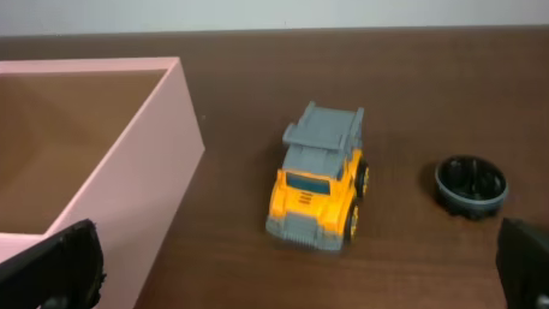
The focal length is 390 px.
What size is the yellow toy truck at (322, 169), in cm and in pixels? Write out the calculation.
True span ≈ 10.8 cm
Opposite edges: (307, 246), (335, 109)
Span in pixels = √((335 − 307)² + (246 − 109)²) = 140 px
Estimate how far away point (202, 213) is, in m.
0.323
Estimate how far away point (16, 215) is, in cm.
33.7
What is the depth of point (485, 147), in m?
0.359
